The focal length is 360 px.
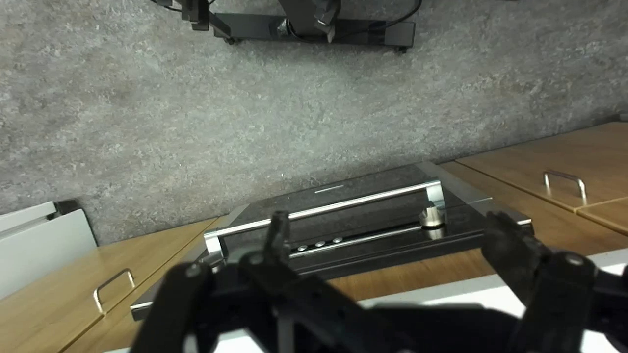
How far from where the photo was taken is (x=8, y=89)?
4.327 ft

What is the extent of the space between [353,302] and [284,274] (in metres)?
0.026

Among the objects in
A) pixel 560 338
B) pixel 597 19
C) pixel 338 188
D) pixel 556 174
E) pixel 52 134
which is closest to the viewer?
pixel 560 338

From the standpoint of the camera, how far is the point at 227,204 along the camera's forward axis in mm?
1303

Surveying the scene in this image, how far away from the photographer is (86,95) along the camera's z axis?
1.300 meters

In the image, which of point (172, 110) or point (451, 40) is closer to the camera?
point (451, 40)

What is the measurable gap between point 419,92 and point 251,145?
1.943ft

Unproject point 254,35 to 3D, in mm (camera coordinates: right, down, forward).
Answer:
(-198, -462, 1170)

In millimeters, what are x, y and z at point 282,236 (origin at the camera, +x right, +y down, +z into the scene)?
(-12, 22, 133)

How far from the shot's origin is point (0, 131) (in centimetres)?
134.4

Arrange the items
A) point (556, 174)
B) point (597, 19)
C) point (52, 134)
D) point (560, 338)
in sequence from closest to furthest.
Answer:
point (560, 338) → point (556, 174) → point (597, 19) → point (52, 134)

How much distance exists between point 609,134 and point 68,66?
66.51 inches

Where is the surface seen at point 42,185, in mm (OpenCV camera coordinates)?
(-1033, 32, 1365)

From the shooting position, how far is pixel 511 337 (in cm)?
7.8

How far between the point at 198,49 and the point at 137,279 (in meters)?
0.803

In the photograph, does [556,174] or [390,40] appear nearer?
[556,174]

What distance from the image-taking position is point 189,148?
128.8 centimetres

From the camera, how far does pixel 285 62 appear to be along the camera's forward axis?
1.207 metres

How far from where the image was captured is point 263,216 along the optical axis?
73.7 cm

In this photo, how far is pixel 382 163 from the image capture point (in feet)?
3.997

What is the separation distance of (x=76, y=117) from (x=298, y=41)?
85.6 cm

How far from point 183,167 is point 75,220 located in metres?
0.439

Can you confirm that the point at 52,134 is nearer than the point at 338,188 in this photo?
No
